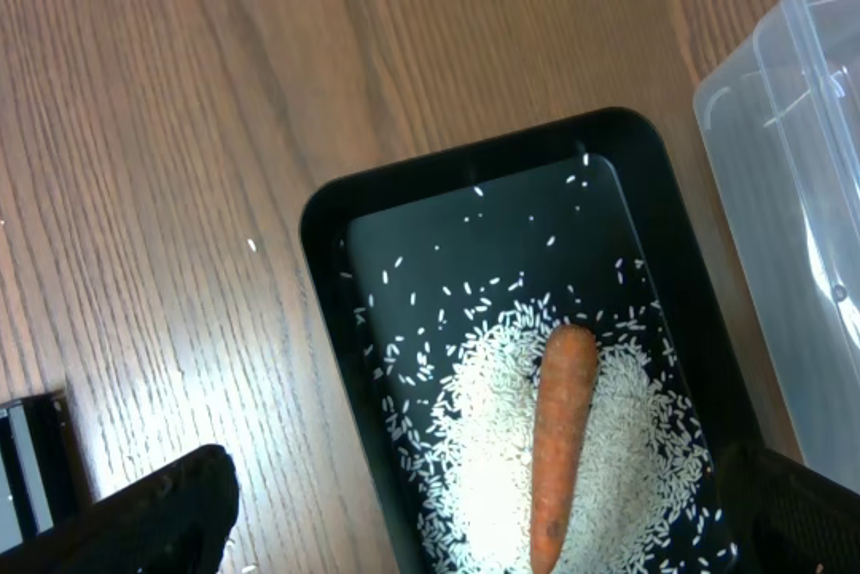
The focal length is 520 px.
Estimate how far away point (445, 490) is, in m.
0.270
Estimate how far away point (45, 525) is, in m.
0.233
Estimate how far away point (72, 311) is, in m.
0.257
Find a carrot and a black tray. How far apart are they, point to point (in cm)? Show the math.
Carrot: pixel (570, 351), depth: about 26.0 cm
Black tray: pixel (403, 208), depth: about 28.1 cm
Difference in the image plane: about 11.5 cm
Depth difference = 28.1 - 26.0 = 2.1 cm
Straight-line distance = sqrt(difference in the image plane^2 + depth difference^2) = sqrt(11.5^2 + 2.1^2) = 11.7 cm
